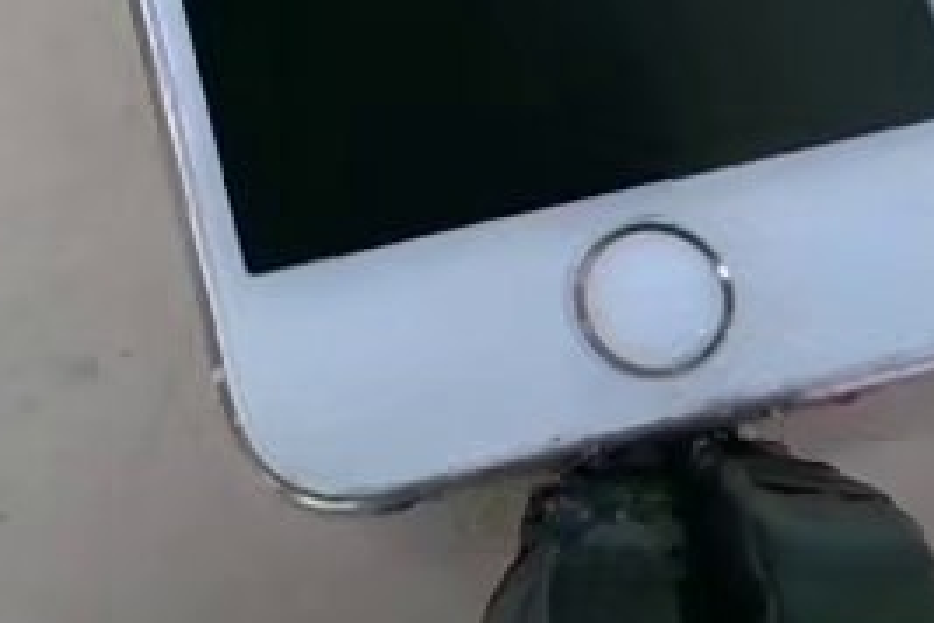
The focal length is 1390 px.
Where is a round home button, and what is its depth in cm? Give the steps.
Pixel: (655, 295)
Endpoints: (575, 301), (729, 301)
Apparent size = 729 - 575 = 154 px
True size ≈ 1.1 cm
Depth = focal length · true size / apparent size = 1390 · 1.1 / 154 = 9.9 cm
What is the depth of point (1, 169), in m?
0.108
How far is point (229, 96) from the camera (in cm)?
9.7
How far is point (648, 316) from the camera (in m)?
0.095
